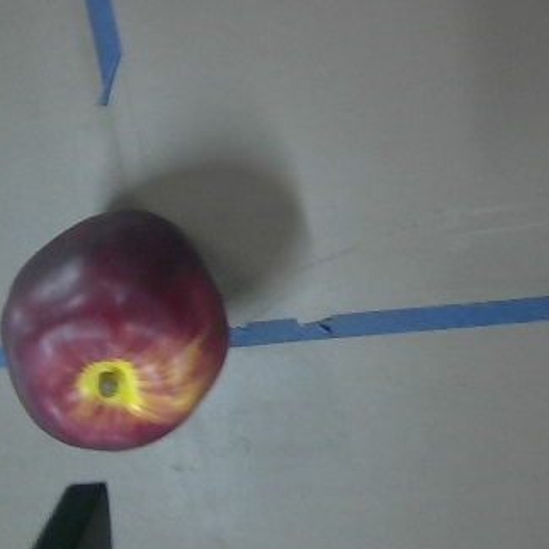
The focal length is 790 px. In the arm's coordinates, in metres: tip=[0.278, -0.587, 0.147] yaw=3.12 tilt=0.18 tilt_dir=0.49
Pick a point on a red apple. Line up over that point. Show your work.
Red apple: at (111, 322)
Spot straight below the gripper: (379, 286)
Gap right in the image ≈ -0.083 m
Gap up in the image ≈ 0.004 m
Image right, in the arm's axes = (cos(yaw), sin(yaw)) = (cos(3.12), sin(3.12)) = (-1.000, 0.022)
Image up, in the arm's axes = (-sin(yaw), cos(yaw)) = (-0.022, -1.000)
Move = gap right · image right + gap up · image up = -0.083 · (-1.000, 0.022) + 0.004 · (-0.022, -1.000) = (0.083, -0.006) m
Goal = tip + move = (0.278, -0.587) + (0.083, -0.006) = (0.361, -0.593) m
Distance to move = √(0.083² + (-0.006)²) = 0.083 m
Lined up to begin with (within 0.02 m)? 0.083 ≥ 0.02, so no
